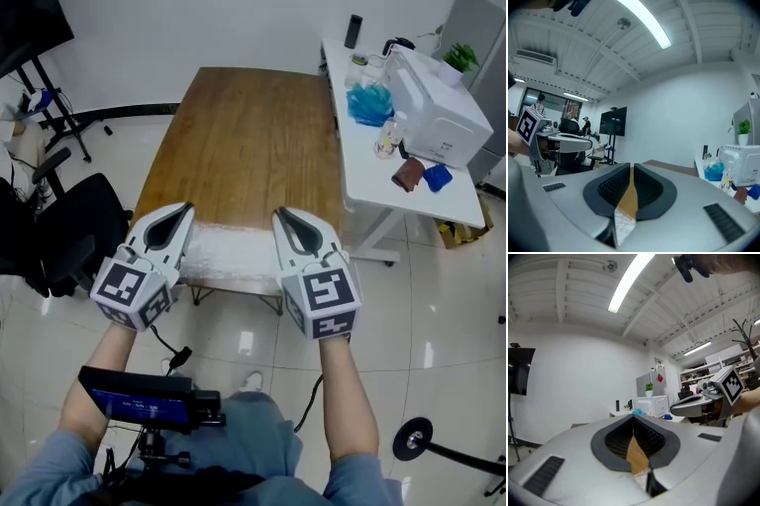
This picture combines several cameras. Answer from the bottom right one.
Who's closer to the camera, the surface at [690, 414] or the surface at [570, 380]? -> surface at [690, 414]
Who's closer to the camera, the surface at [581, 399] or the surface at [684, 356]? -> surface at [581, 399]
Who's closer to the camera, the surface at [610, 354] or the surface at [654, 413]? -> surface at [654, 413]
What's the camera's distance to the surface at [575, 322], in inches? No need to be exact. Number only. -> 47
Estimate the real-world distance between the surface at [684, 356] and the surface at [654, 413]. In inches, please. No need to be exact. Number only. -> 161
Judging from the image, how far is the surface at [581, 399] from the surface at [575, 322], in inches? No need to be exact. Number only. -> 71
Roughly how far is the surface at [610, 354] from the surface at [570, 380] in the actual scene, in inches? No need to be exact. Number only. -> 39
